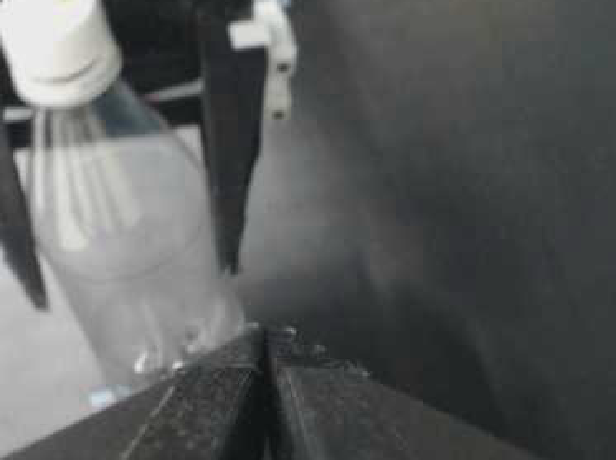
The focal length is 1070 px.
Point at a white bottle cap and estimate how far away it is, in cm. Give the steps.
Position in the image: (53, 28)
Edge pixels: (5, 57), (108, 24)
Apparent size = √((108 − 5)² + (57 − 24)²) = 108 px
Real size ≈ 3.5 cm
Depth = focal length × real size ÷ apparent size = 1070 × 3.5 ÷ 108 = 34.7 cm
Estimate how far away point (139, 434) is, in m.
0.104
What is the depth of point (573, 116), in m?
0.545
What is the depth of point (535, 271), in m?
0.490
